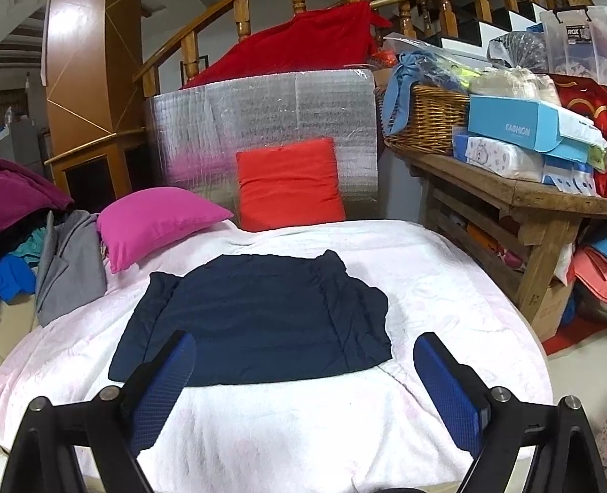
Q: what is distance of the surface at (x=144, y=89) to the camera
A: 1100 mm.
Q: what is distance of the surface at (x=185, y=313) to the camera
A: 491 mm.
Q: what is distance of the surface at (x=267, y=18) to the camera
A: 3061 mm.
Q: what is distance of the surface at (x=509, y=178) to the camera
A: 514 mm.
